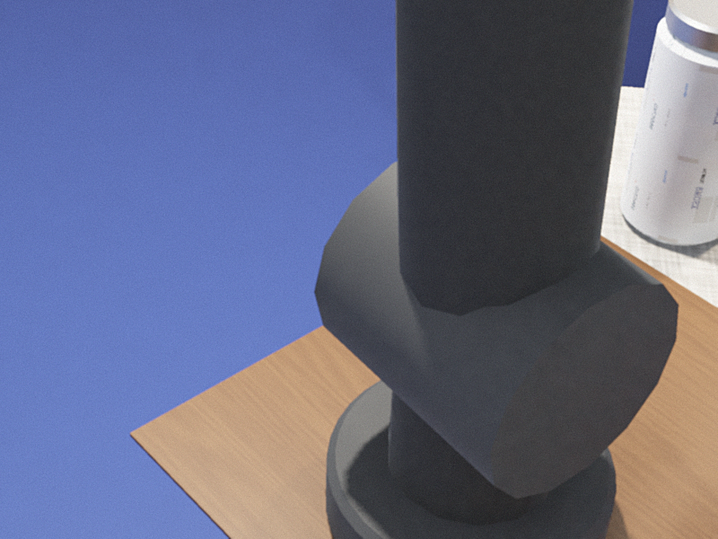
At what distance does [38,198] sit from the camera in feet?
5.824

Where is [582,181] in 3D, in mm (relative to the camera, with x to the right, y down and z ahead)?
(77, -30, 417)

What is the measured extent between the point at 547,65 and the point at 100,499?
108.5 cm

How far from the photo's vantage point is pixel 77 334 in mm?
1556

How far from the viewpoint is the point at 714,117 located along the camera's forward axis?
2.237 feet

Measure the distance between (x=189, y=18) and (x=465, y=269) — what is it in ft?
6.131

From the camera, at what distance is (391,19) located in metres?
2.239

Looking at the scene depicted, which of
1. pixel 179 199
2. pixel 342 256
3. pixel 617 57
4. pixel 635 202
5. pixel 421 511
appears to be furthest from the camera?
pixel 179 199

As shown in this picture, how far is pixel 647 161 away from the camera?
72.2 cm

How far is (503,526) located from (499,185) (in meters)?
0.187

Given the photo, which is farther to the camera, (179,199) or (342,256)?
(179,199)

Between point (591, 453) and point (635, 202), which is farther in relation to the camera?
point (635, 202)

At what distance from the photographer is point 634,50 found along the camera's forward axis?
7.156 feet

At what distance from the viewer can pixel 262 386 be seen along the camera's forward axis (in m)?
0.638

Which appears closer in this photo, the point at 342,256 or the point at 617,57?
the point at 617,57

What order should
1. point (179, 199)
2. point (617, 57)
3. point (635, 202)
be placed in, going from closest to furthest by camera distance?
point (617, 57), point (635, 202), point (179, 199)

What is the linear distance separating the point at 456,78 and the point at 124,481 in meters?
1.075

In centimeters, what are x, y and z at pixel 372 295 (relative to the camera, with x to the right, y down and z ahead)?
(0.5, 1.0, 48.1)

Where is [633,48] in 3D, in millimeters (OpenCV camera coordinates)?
(496, -398, 2186)

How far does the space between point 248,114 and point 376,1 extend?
0.462 metres

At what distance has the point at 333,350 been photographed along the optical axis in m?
0.661

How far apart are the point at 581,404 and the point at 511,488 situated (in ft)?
0.139

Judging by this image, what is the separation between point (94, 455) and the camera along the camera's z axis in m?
1.401
